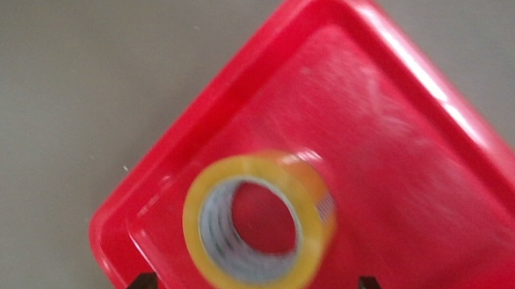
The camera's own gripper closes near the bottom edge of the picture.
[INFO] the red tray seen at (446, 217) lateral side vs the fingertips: right
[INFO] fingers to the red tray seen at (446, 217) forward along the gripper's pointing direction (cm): 8
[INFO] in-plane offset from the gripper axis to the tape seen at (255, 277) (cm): left by 1, then down by 4
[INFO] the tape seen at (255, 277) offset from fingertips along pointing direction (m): 0.09
